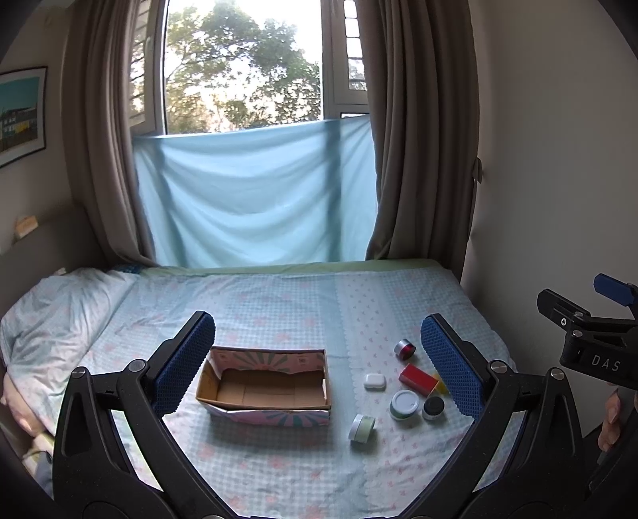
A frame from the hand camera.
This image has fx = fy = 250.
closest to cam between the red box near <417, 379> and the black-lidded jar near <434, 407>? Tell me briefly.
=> The nearer one is the black-lidded jar.
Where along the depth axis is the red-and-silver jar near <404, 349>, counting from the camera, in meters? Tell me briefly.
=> Approximately 0.632 m.
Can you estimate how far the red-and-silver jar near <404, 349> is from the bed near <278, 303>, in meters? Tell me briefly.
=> It's about 0.477 m.
